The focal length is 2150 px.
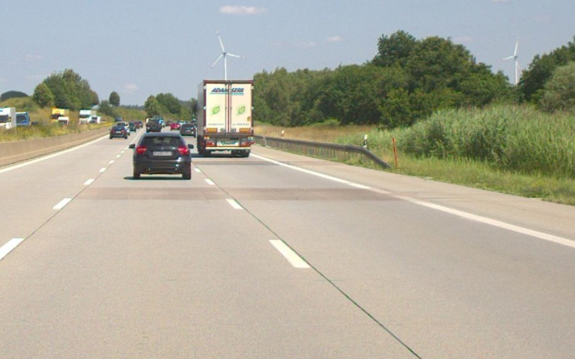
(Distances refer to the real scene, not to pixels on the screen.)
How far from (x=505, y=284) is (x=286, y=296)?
8.63ft

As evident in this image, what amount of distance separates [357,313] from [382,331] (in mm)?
1691

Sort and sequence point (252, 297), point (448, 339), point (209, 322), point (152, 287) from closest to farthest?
point (448, 339) < point (209, 322) < point (252, 297) < point (152, 287)

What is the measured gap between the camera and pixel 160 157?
207ft

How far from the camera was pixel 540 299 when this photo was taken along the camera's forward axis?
63.5 feet

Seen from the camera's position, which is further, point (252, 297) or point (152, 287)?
point (152, 287)

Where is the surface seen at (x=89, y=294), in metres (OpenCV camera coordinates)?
(-1.79, 1.04, 19.46)

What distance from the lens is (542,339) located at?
15.6 metres

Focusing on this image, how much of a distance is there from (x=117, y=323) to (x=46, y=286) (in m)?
3.81

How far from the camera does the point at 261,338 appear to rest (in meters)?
15.5

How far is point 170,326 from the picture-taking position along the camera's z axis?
16449 mm

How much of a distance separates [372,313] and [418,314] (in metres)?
0.39

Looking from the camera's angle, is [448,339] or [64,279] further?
[64,279]

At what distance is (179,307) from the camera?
1820cm

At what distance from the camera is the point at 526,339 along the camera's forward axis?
15.7 meters

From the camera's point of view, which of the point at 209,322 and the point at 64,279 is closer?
the point at 209,322

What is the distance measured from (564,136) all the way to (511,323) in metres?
50.6

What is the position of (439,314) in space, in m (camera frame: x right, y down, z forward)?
(1.24, 1.10, 17.63)

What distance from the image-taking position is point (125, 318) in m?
17.2

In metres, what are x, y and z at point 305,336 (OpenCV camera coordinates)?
(0.13, 1.15, 15.90)

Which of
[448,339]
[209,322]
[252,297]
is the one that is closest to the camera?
[448,339]

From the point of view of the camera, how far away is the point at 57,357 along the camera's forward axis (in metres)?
14.2

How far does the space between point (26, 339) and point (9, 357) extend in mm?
1143
